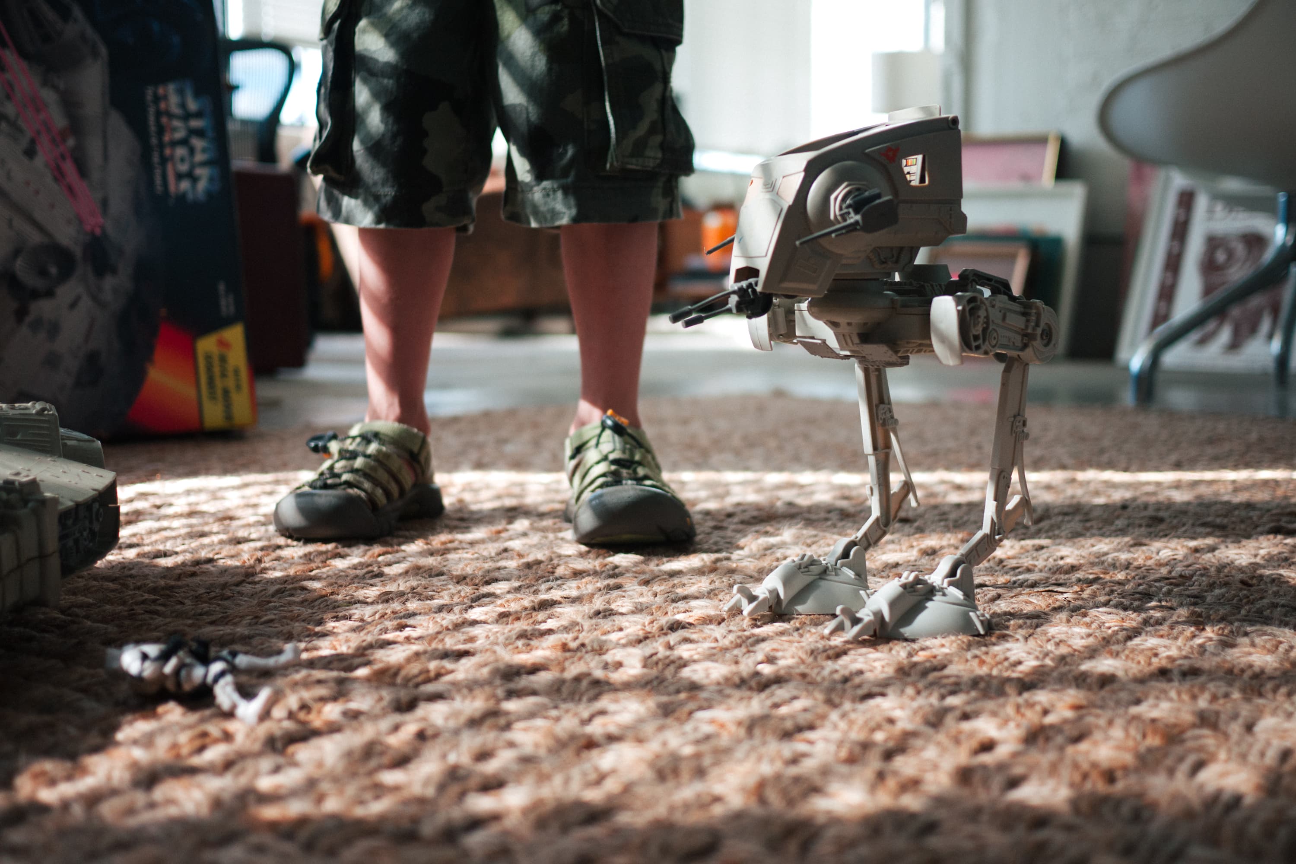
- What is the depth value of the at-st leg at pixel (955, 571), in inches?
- ~37.7 in.
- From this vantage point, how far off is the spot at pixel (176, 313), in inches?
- ~66.6 in.
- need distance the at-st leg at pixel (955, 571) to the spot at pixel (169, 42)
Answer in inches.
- ~44.1 in.
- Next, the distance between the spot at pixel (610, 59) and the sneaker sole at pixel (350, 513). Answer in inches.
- ~16.1 in.
